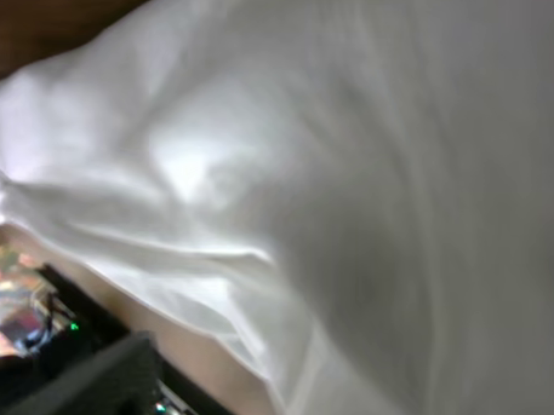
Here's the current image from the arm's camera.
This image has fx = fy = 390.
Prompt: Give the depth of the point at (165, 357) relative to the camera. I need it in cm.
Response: 43.0

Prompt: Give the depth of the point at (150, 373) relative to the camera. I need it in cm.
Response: 9.4

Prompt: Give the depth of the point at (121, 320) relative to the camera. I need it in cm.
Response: 48.0

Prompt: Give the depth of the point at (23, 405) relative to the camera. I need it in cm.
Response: 6.2

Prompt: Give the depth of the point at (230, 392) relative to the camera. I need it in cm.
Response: 31.3

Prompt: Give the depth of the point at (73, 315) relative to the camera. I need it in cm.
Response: 57.4

